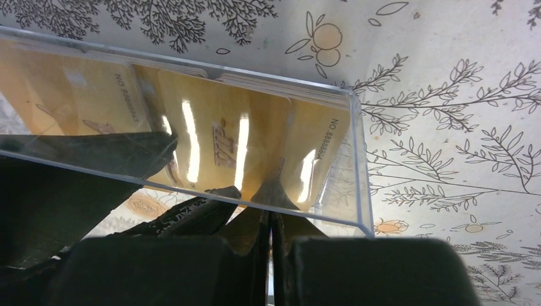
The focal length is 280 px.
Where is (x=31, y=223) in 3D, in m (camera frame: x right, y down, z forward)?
(-0.087, 0.024, 0.098)

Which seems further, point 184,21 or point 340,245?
point 184,21

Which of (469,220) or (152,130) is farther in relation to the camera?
(469,220)

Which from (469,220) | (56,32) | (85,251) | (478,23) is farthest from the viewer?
(469,220)

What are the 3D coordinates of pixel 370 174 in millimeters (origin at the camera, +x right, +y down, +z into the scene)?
(52, 10, 147)

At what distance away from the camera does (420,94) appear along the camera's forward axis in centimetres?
10.8

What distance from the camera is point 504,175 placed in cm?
13.1

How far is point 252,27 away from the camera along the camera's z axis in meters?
0.100

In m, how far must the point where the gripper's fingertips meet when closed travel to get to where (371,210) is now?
0.063

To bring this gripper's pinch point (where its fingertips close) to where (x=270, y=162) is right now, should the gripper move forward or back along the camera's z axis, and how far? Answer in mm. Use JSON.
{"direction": "back", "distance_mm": 21}

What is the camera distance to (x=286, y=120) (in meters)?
0.116

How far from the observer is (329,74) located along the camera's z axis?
0.108m

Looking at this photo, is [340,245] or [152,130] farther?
[152,130]

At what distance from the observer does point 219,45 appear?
0.353 feet

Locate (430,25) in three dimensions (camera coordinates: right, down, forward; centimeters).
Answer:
(5.2, -4.3, 8.9)

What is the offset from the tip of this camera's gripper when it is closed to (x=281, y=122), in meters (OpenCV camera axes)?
(0.004, -0.033, -0.033)

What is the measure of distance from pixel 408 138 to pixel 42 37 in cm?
16.7

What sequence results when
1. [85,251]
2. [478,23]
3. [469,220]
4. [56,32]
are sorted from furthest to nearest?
1. [469,220]
2. [56,32]
3. [478,23]
4. [85,251]

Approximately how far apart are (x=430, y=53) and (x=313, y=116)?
0.047 m

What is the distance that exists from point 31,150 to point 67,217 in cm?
3.1

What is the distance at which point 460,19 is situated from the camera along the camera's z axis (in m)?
0.087

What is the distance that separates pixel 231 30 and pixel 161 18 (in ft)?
0.089

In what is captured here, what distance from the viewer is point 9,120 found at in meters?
0.149

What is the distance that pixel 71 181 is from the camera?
102 millimetres

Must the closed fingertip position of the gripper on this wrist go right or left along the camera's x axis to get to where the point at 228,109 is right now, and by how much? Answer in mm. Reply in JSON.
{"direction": "left", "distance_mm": 18}

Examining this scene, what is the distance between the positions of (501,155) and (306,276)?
13.4cm
